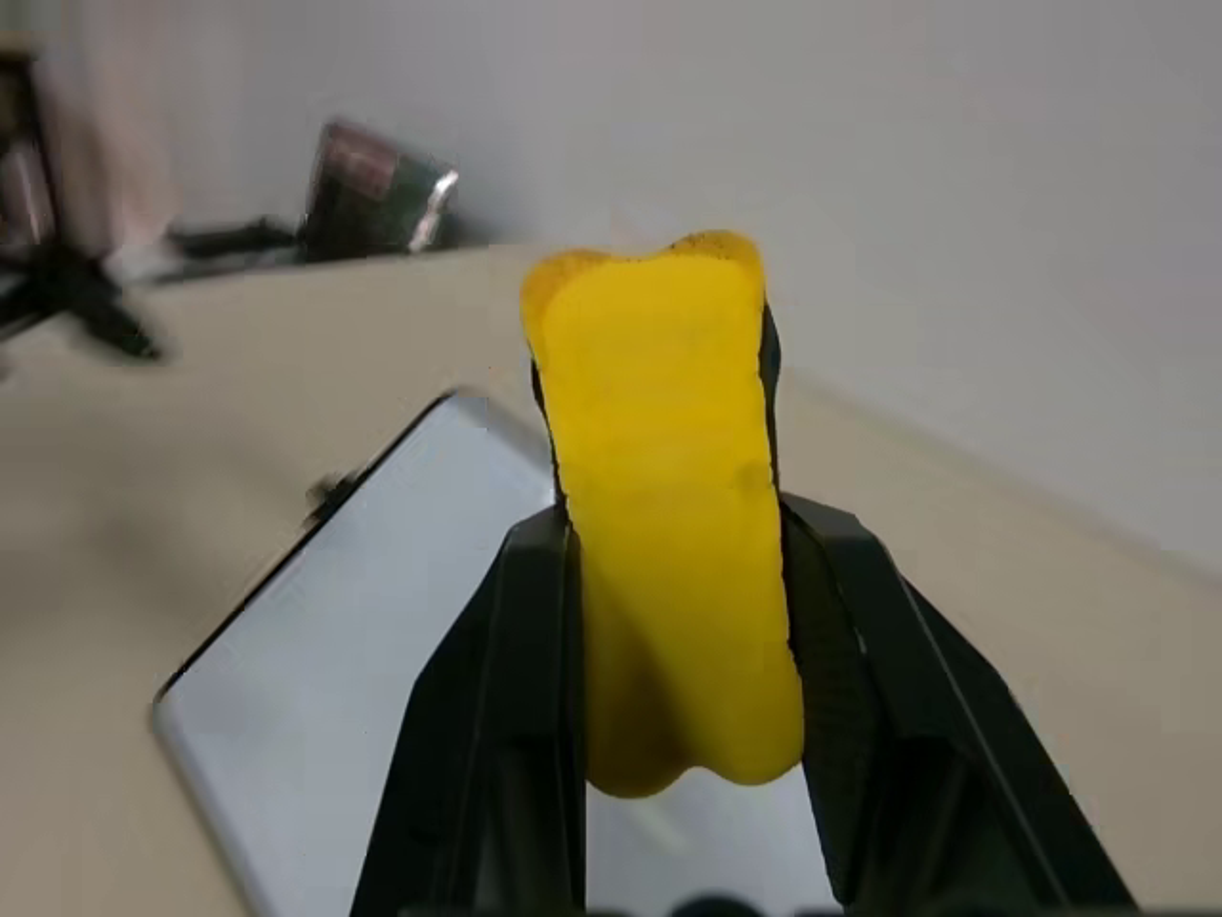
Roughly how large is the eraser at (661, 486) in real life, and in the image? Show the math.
Actual span ~ 5.8 cm
Opposite edges: (639, 257), (690, 767)
Span in the image = sqrt((690 - 639)**2 + (767 - 257)**2) = 513 px
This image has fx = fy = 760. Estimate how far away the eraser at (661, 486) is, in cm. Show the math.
Distance = focal length * actual span / span in the image = 760 * 5.8 / 513 = 8.6 cm
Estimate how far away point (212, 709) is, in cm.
31.9
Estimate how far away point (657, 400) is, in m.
0.085
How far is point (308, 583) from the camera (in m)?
0.336
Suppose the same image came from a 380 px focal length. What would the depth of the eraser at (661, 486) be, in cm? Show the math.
Distance = focal length * actual span / span in the image = 380 * 5.8 / 513 = 4.3 cm
